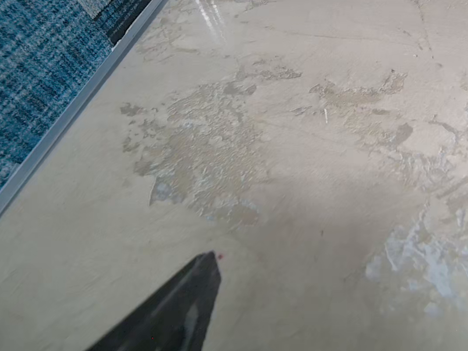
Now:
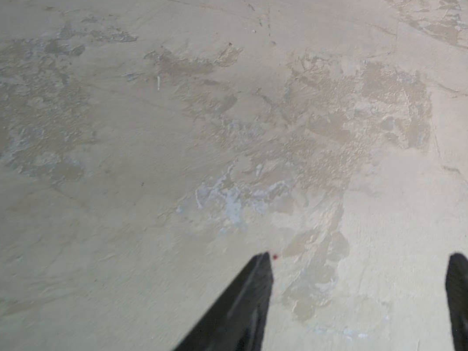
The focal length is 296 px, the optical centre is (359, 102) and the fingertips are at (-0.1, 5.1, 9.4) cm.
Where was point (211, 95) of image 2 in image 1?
[383, 126]
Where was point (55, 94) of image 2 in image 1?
[231, 133]
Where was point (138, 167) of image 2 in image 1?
[315, 212]
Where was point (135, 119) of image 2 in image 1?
[307, 155]
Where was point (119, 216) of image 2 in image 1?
[300, 275]
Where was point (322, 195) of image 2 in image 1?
out of view
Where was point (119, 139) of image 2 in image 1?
[293, 178]
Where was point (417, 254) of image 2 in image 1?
out of view
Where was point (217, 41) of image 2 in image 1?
[378, 69]
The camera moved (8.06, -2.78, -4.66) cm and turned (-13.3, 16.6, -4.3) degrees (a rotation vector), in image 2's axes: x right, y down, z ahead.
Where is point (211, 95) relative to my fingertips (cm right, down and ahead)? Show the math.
Same point in image 1: (383, 126)
Lens distortion: small
Corrected for the turn = (383, 126) rotated by (13.3, -16.6, 4.3) degrees = (297, 55)
Shift in x = 297 − 211 = 86 px
Pixels from centre = 297 − 359 = -62 px
Depth = (focal length × move right − pixels from centre × move ahead) ÷ shift = (296 × 8.06 − (-62) × (-4.66)) ÷ 86 = (2385.76 − 288.92) ÷ 86 = 2096.84 ÷ 86 = 24.4 cm
Right of the camera = (x − centre x) × depth ÷ focal length = (211 − 359) × 24.4 ÷ 296 = -12.2 cm
Down from the camera = (y − centre y) × depth ÷ focal length = (95 − 102) × 24.4 ÷ 296 = -0.6 cm
From the fingertips = (right, down, depth) − fingertips = (-12.2, -0.6, 24.4) − (-0.1, 5.1, 9.4) = (-12.1, -5.7, 15.0) cm
Would closing now pinch that exact spot? no
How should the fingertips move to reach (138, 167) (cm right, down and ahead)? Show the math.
Same point in image 1: (315, 212)
Lens distortion: small
Corrected for the turn = (315, 212) rotated by (13.3, -16.6, 4.3) degrees = (220, 138)
Shift in x = 220 − 138 = 82 px
Pixels from centre = 220 − 359 = -139 px
Depth = (focal length × move right − pixels from centre × move ahead) ÷ shift = (296 × 8.06 − (-139) × (-4.66)) ÷ 82 = (2385.76 − 647.74) ÷ 82 = 1738.02 ÷ 82 = 21.2 cm
Right of the camera ≈ -15.8 cm
Down from the camera ≈ 4.4 cm
From the fingertips = (right, down, depth) − fingertips = (-15.8, 4.4, 21.2) − (-0.1, 5.1, 9.4) = (-15.7, -0.7, 11.8) cm
Would closing now pinch that exact spot? no
